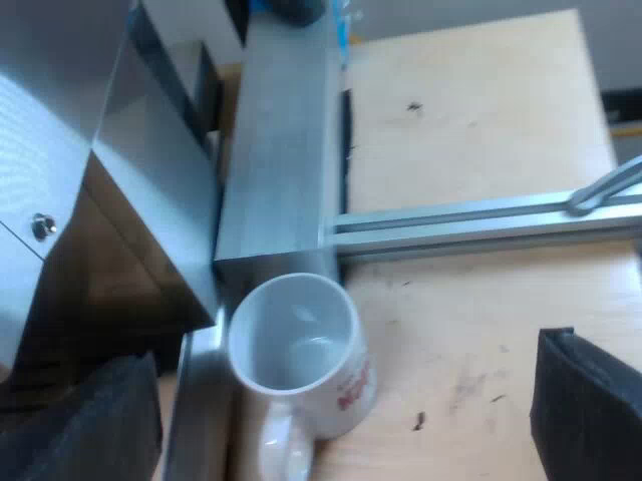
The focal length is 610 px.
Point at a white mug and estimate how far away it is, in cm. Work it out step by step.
Location: (297, 341)
Opposite edges: (278, 277), (322, 438)
Apparent size = sqrt((322 - 278)^2 + (438 - 277)^2) = 167 px
Actual size: about 11.5 cm
Distance from the camera = focal length * actual size / apparent size = 610 * 11.5 / 167 = 42.0 cm
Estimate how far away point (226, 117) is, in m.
0.60
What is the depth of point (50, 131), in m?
0.26
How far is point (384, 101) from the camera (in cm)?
59.4
